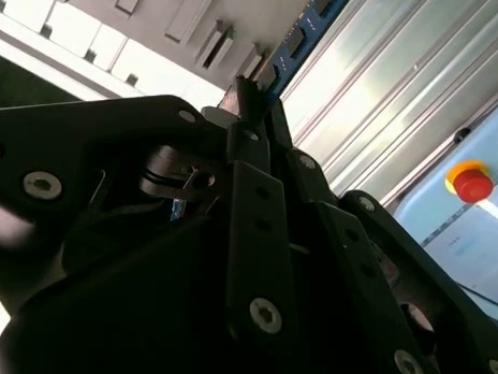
Relative to the camera, the red button sits at a depth of 36.0 cm.
In reality, the red button is 2.8 cm wide.
